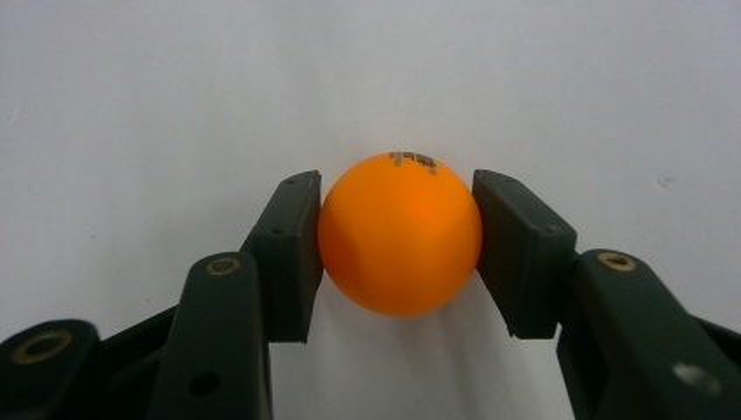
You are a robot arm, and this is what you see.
In reality, the orange ball near (x=399, y=221) is 4.0 centimetres wide.
The orange ball near (x=399, y=221) is at a depth of 8.5 centimetres.
